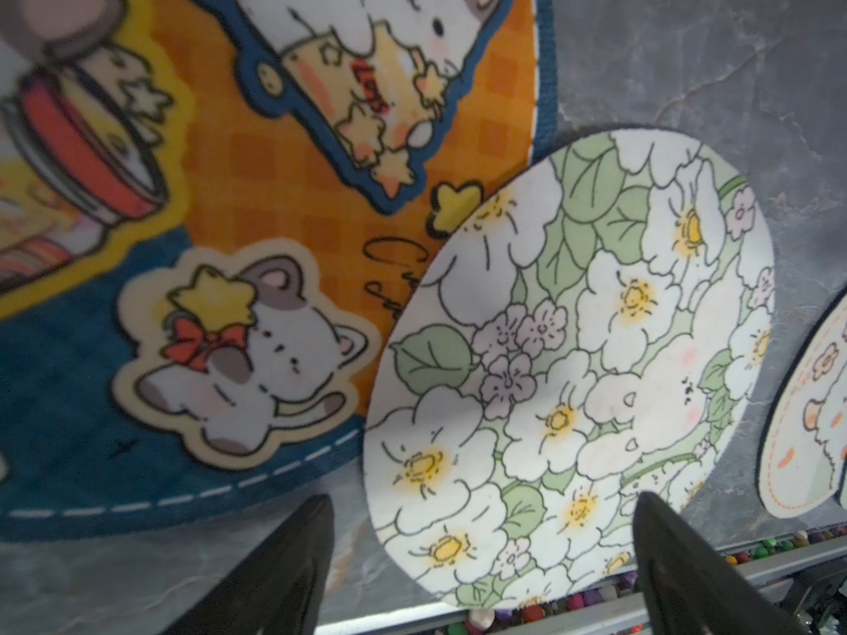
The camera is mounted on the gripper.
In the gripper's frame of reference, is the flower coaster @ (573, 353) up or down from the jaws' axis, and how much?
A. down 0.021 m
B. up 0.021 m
B

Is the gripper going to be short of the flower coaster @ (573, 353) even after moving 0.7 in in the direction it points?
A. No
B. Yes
B

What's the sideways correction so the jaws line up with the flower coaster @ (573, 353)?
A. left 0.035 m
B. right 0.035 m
B

